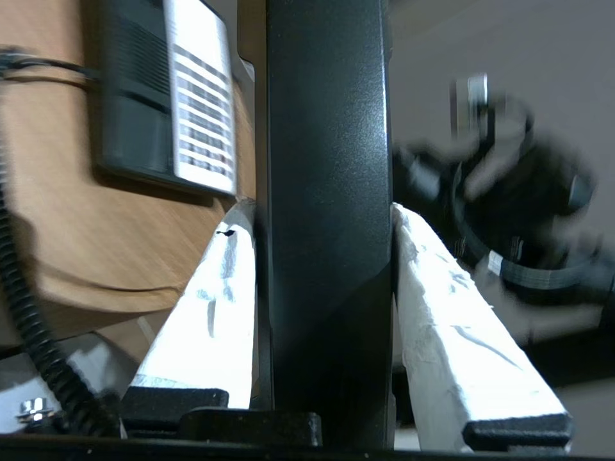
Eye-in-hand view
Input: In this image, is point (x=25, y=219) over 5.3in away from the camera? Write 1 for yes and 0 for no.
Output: 1
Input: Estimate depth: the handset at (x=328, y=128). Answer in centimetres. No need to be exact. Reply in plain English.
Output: The handset at (x=328, y=128) sits 10cm from the camera.
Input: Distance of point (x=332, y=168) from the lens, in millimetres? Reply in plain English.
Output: The camera is separated from point (x=332, y=168) by 98mm.
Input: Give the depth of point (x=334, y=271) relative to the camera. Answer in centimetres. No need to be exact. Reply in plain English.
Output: The distance from the camera to point (x=334, y=271) is 10cm.
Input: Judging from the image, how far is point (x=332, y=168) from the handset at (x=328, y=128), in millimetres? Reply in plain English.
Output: The segment joining point (x=332, y=168) and the handset at (x=328, y=128) has a length of 9mm.
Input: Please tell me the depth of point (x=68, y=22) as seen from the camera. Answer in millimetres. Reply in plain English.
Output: Looking through the camera, point (x=68, y=22) is about 342mm away.
